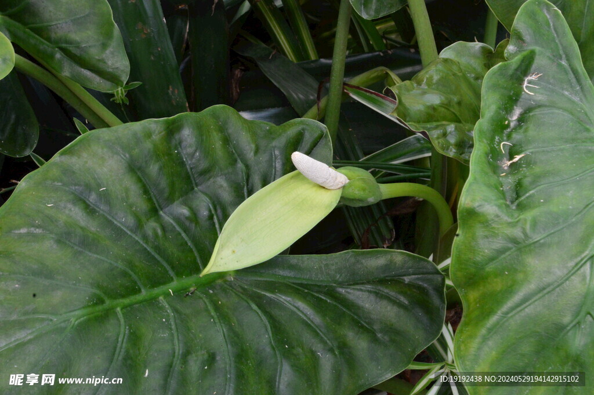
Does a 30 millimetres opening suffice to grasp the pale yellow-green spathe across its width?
No.
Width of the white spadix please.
18 millimetres.
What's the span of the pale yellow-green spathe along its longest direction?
138 millimetres.
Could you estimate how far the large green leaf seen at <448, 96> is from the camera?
596 millimetres.
